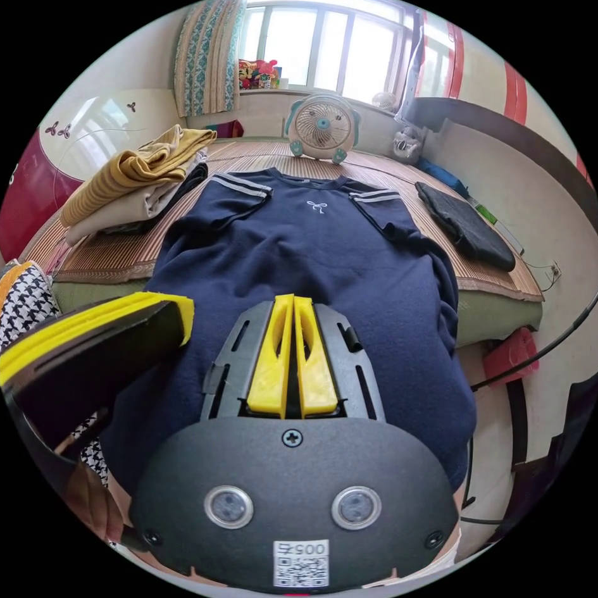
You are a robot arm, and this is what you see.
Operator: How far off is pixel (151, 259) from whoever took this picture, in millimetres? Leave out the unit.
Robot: 227
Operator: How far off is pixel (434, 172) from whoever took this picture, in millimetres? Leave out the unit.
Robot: 1060
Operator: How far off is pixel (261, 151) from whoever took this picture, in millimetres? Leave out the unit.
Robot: 717
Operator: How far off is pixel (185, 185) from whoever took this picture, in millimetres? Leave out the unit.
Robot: 350
